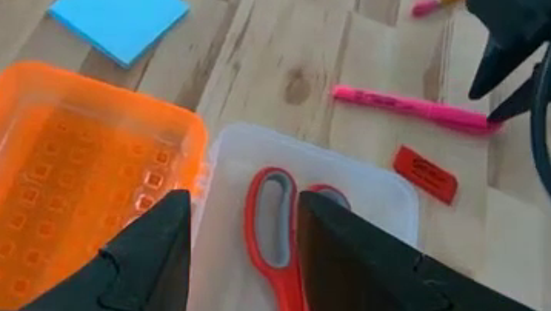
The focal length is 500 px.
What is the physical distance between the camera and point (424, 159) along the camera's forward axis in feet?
1.271

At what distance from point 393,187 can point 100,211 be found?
0.185 meters

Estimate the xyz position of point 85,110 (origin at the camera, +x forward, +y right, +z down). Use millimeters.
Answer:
(316, -126, -30)

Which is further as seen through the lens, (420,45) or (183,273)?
(420,45)

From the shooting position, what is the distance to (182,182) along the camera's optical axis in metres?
0.311

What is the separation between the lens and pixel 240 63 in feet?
1.254

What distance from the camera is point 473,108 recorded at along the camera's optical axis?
0.430 meters

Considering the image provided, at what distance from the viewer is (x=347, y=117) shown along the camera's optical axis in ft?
1.276

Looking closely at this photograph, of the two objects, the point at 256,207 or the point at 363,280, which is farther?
the point at 256,207

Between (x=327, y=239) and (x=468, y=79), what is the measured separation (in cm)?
39.5

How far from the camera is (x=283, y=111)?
1.229 feet

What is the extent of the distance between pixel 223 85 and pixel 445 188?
0.178 meters

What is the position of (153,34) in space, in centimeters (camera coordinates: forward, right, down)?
(36.4, -9.2, -9.1)

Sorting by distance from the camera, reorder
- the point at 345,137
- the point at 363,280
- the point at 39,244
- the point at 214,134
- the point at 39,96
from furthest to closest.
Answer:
the point at 345,137
the point at 214,134
the point at 39,96
the point at 39,244
the point at 363,280

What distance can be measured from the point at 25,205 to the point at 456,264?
28.5 cm

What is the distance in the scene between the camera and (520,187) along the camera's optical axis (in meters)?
0.408

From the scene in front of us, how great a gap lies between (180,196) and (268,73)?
29.4 cm

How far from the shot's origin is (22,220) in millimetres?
281

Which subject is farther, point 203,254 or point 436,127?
point 436,127

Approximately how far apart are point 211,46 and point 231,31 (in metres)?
0.024

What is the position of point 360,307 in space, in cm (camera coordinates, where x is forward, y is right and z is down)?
(7.8, 1.2, 2.3)

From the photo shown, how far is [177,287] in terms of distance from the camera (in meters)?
0.082

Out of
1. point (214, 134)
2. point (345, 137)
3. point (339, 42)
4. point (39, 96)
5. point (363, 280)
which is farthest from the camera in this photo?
point (339, 42)
